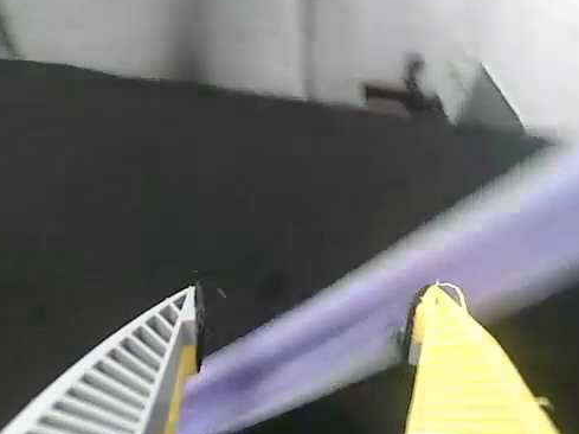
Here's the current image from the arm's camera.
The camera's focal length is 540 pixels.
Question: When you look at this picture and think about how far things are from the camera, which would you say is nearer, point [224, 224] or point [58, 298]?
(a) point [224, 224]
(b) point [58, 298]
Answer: b

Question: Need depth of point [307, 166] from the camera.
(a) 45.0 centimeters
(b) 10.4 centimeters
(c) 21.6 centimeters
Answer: a

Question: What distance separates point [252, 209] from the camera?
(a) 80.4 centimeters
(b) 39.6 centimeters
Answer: b

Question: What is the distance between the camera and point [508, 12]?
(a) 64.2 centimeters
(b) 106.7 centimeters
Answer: b

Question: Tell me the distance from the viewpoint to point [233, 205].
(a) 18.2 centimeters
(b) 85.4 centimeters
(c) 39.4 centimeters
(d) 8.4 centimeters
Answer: c

